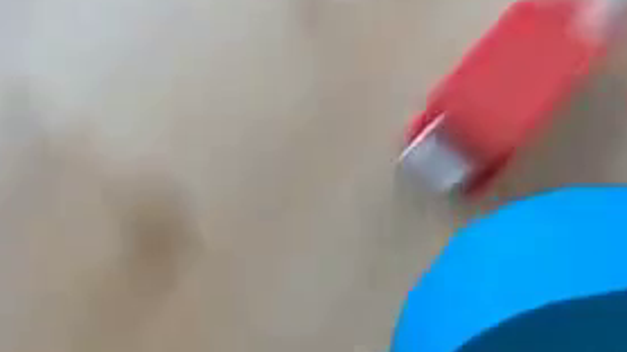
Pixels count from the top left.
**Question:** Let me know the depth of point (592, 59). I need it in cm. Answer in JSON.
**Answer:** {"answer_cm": 13.8}

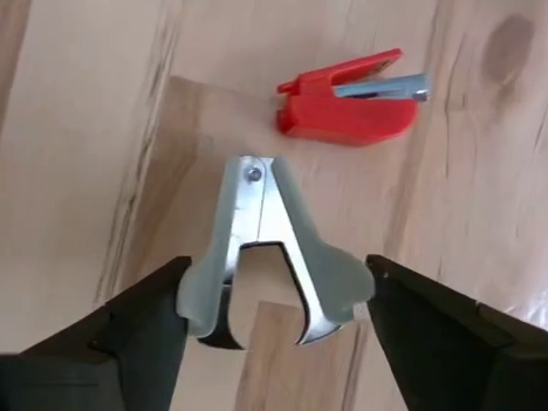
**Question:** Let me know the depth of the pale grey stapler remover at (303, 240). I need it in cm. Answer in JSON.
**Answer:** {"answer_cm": 9.8}

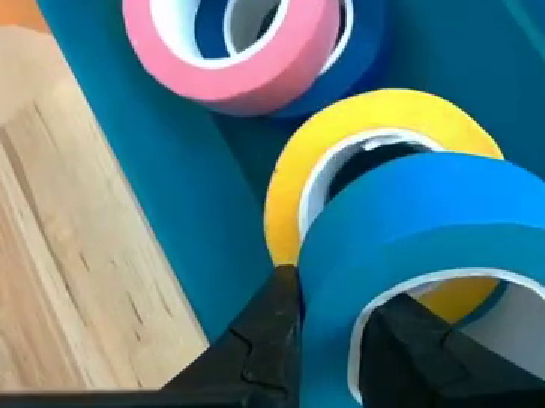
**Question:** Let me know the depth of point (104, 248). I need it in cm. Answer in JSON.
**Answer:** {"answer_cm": 20.4}

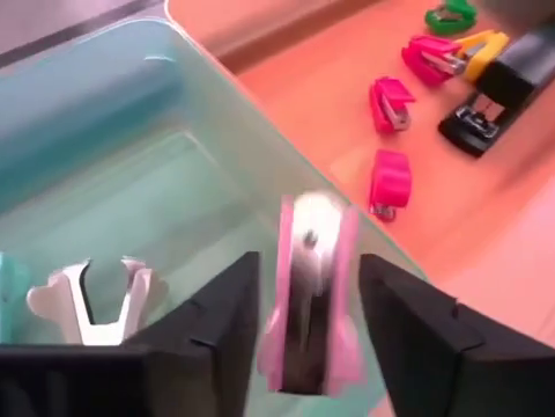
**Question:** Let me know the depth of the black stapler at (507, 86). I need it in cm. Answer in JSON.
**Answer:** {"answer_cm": 20.8}

